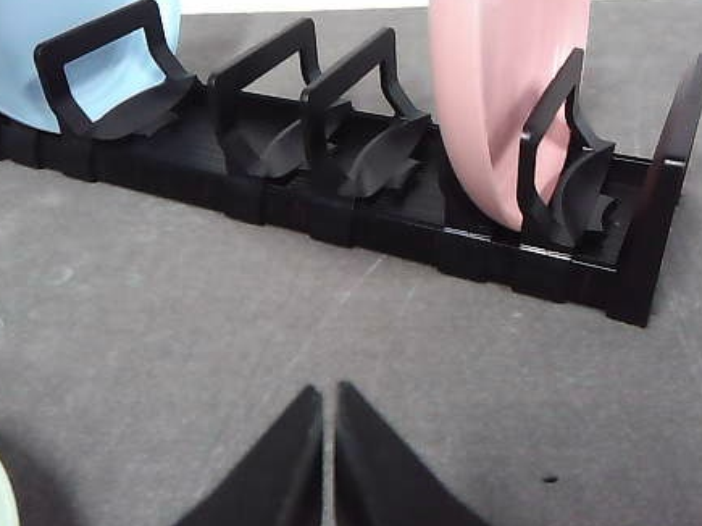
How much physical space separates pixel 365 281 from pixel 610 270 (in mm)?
108

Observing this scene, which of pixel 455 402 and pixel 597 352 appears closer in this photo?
pixel 455 402

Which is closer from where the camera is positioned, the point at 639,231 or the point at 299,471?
the point at 299,471

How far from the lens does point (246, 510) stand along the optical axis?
8.4cm

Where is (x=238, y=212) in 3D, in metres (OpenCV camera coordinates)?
(-0.061, -0.027, 0.390)

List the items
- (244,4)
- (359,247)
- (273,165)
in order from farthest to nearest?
(244,4)
(273,165)
(359,247)

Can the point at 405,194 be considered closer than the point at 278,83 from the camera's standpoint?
Yes

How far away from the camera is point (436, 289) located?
34.1 cm

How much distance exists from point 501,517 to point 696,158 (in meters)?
0.284

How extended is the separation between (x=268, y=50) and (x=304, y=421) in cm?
32.0

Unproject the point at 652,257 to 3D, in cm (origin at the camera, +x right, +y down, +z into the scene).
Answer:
(12.1, -0.2, 30.0)

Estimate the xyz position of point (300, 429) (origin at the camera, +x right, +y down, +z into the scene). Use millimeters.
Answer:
(-7, 24, 107)

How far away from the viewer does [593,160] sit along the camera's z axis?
38.3 cm

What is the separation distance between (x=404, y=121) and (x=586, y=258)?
149 mm

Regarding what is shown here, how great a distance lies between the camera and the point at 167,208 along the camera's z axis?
0.405 metres

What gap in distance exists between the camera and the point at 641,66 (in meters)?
0.552

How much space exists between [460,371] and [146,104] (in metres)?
0.289

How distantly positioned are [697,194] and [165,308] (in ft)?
0.940

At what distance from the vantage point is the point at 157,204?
40.8cm

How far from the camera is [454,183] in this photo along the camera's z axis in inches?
13.02

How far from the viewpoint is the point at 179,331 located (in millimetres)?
321

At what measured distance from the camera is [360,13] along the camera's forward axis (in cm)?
68.1

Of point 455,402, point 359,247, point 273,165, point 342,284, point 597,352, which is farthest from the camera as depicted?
point 273,165
